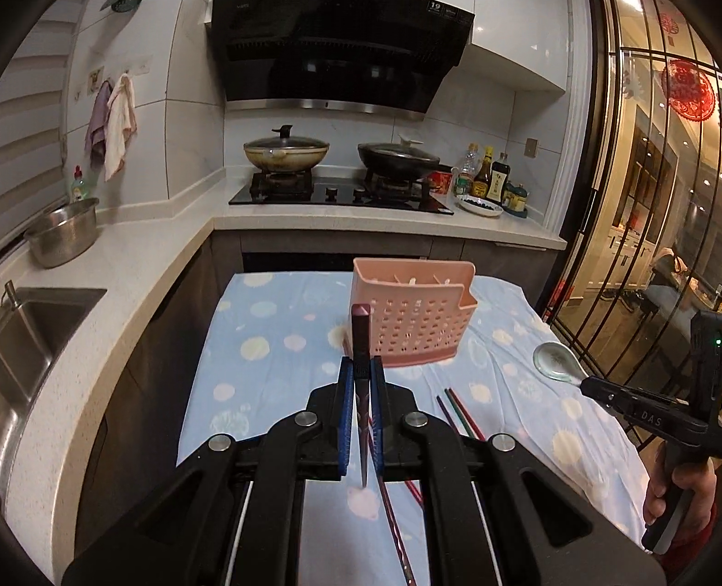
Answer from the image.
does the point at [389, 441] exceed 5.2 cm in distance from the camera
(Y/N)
Y

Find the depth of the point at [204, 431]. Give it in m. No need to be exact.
0.27

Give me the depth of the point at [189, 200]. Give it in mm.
769

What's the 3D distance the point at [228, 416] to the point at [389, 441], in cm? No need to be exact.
30

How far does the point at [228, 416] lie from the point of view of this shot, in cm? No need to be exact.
29

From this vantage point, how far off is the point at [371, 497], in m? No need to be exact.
0.24

